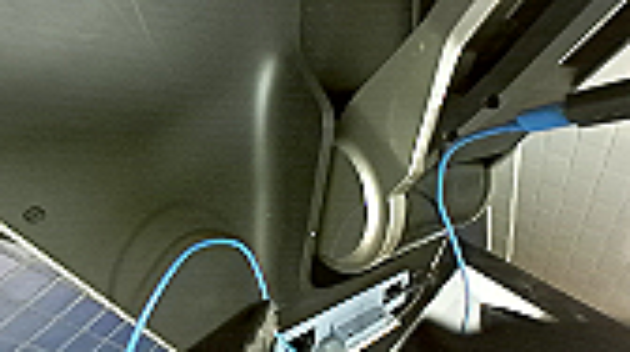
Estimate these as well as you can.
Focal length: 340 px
Estimate the camera's range to pixel column 275, row 159.
Answer: 26.8 centimetres.
I want to know how far pixel column 541, row 241 is from the camera.
Answer: 137.5 centimetres.
Find the real distance, not the image one, between pixel column 541, row 241 and pixel column 376, row 61.
Answer: 139.7 centimetres.
